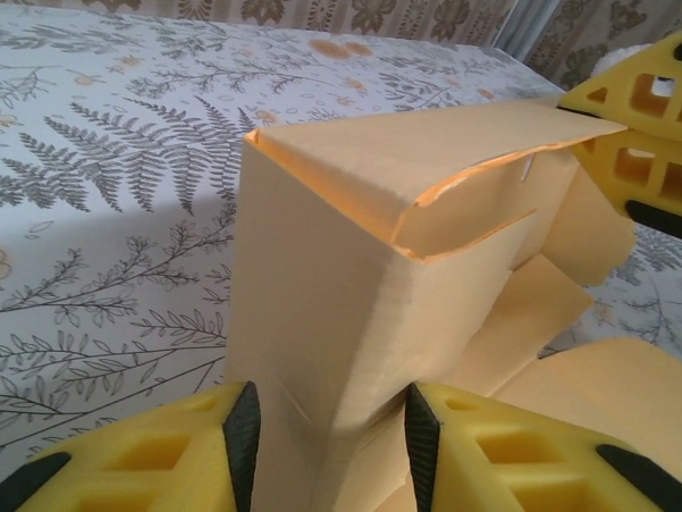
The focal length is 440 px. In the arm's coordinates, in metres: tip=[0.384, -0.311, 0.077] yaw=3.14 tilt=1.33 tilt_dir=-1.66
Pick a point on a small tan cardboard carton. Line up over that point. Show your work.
Small tan cardboard carton: at (385, 285)
Where the gripper would land: (331, 402)
Error right in the image: about -0.005 m, after correcting for the viewing angle (in raw pixels, the point is right of the landing spot)
Error up in the image: about -0.004 m
Image right, in the arm's axes = (cos(yaw), sin(yaw)) = (cos(3.14), sin(3.14)) = (-1.000, 0.002)
Image up, in the arm's axes = (-sin(yaw), cos(yaw)) = (-0.002, -1.000)
Move = error right * image right + error up * image up = -0.005 * (-1.000, 0.002) + (-0.004) * (-0.002, -1.000) = (0.005, 0.004) m
Goal = tip + move = (0.384, -0.311) + (0.005, 0.004) = (0.389, -0.307) m
Length of the move = sqrt(0.005^2 + 0.004^2) = 0.006 m
Already lined up (within 0.02 m)? 0.006 < 0.02, so yes
